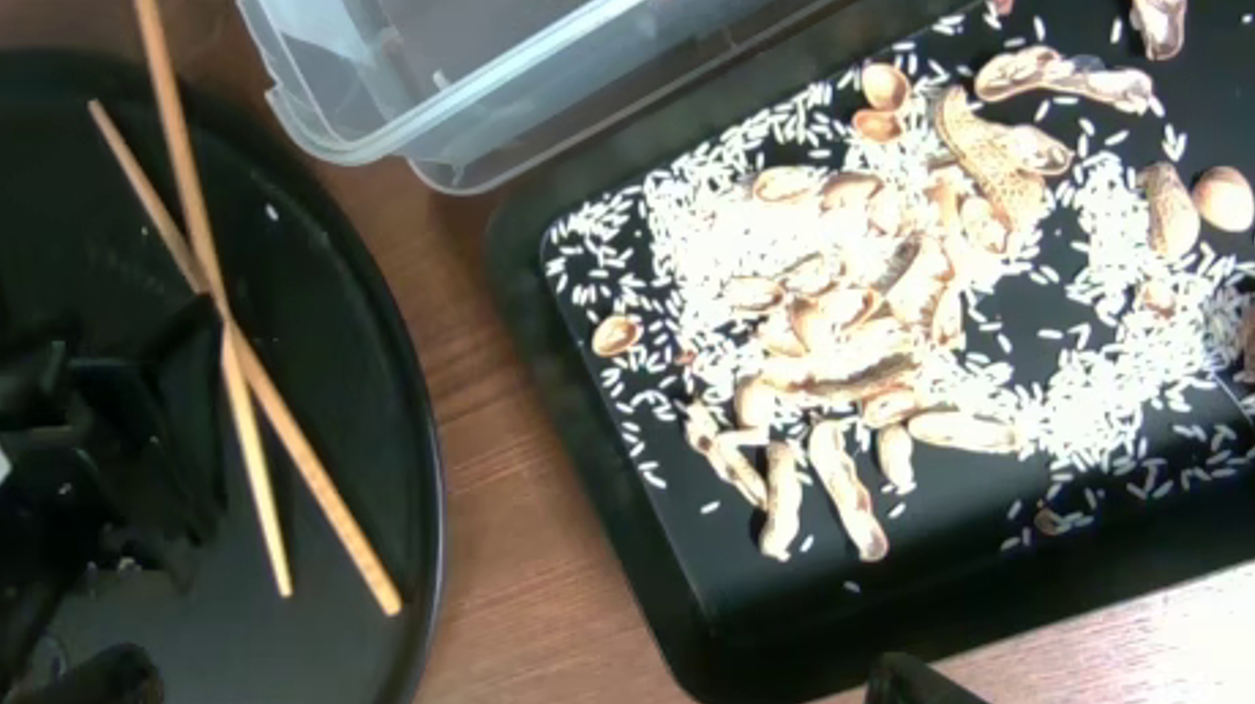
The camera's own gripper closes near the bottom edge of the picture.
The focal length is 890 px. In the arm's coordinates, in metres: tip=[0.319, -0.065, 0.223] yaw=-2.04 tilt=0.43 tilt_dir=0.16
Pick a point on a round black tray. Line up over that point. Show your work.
Round black tray: pixel (290, 672)
Where the gripper would land: (679, 420)
Offset right in the image ≈ -0.158 m
Offset up in the image ≈ -0.113 m
Image right, in the arm's axes = (cos(yaw), sin(yaw)) = (cos(-2.04), sin(-2.04)) = (-0.452, -0.892)
Image up, in the arm's axes = (-sin(yaw), cos(yaw)) = (0.892, -0.452)
Move = offset right * image right + offset up * image up = -0.158 * (-0.452, -0.892) + (-0.113) * (0.892, -0.452) = (-0.029, 0.192) m
Target = tip + move = (0.319, -0.065) + (-0.029, 0.192) = (0.290, 0.127) m
Distance to move = sqrt((-0.029)^2 + 0.192^2) = 0.194 m
Lined up before the move (within 0.02 m)? 0.194 >= 0.02, so no
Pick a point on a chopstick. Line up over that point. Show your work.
Chopstick: pixel (165, 83)
Where the gripper would land: (679, 420)
Offset right in the image ≈ -0.197 m
Offset up in the image ≈ 0.126 m
Image right, in the arm's axes = (cos(yaw), sin(yaw)) = (cos(-2.04), sin(-2.04)) = (-0.452, -0.892)
Image up, in the arm's axes = (-sin(yaw), cos(yaw)) = (0.892, -0.452)
Move = offset right * image right + offset up * image up = -0.197 * (-0.452, -0.892) + 0.126 * (0.892, -0.452) = (0.201, 0.119) m
Target = tip + move = (0.319, -0.065) + (0.201, 0.119) = (0.520, 0.054) m
Distance to move = sqrt(0.201^2 + 0.119^2) = 0.234 m
Lined up before the move (within 0.02 m)? 0.234 >= 0.02, so no
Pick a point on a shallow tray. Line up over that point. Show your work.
Shallow tray: pixel (776, 631)
Where the gripper would land: (679, 420)
Offset right in the image ≈ 0.034 m
Offset up in the image ≈ -0.074 m
Image right, in the arm's axes = (cos(yaw), sin(yaw)) = (cos(-2.04), sin(-2.04)) = (-0.452, -0.892)
Image up, in the arm's axes = (-sin(yaw), cos(yaw)) = (0.892, -0.452)
Move = offset right * image right + offset up * image up = 0.034 * (-0.452, -0.892) + (-0.074) * (0.892, -0.452) = (-0.081, 0.003) m
Target = tip + move = (0.319, -0.065) + (-0.081, 0.003) = (0.238, -0.062) m
Distance to move = sqrt((-0.081)^2 + 0.003^2) = 0.081 m
Lined up before the move (within 0.02 m)? 0.081 >= 0.02, so no
